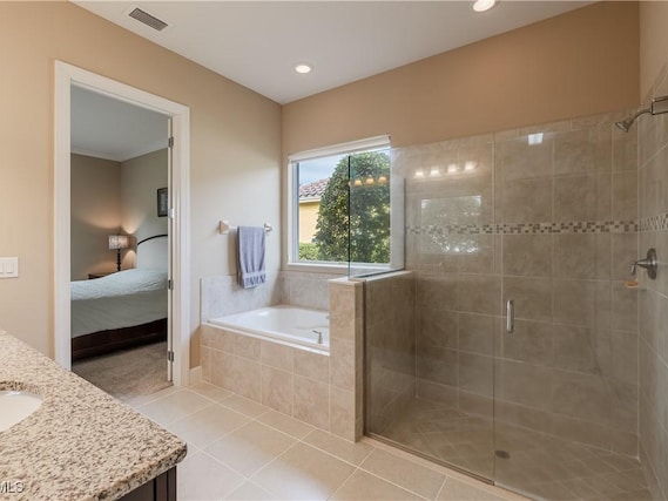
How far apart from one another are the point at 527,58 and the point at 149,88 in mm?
2816

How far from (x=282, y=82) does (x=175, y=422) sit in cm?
303

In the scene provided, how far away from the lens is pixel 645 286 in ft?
6.50

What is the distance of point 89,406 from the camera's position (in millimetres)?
725

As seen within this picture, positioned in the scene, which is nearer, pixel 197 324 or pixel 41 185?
pixel 41 185

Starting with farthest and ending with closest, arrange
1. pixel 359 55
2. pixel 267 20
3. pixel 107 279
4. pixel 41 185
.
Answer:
pixel 107 279 > pixel 359 55 > pixel 267 20 > pixel 41 185

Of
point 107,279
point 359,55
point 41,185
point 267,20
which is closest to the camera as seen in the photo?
point 41,185

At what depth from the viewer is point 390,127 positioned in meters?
2.99

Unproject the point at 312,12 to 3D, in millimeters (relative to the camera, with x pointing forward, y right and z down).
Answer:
(2215, -148, -1611)

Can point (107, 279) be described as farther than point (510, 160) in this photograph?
Yes

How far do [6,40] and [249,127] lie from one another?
1.81m

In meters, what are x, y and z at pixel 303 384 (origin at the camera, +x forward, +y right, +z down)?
(2.27, -0.22, 0.93)

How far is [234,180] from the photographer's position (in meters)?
3.14

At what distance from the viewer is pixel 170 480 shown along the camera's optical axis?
601 mm

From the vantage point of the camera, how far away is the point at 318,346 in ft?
7.50

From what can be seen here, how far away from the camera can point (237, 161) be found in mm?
3173

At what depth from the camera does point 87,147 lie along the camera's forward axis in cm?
506

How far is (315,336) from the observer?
3.04 metres

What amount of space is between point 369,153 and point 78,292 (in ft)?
10.9

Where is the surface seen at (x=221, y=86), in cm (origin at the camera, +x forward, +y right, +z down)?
(302, -106, -154)

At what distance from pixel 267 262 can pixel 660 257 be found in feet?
9.71

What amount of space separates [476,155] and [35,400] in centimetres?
279

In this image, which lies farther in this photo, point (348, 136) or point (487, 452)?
point (348, 136)
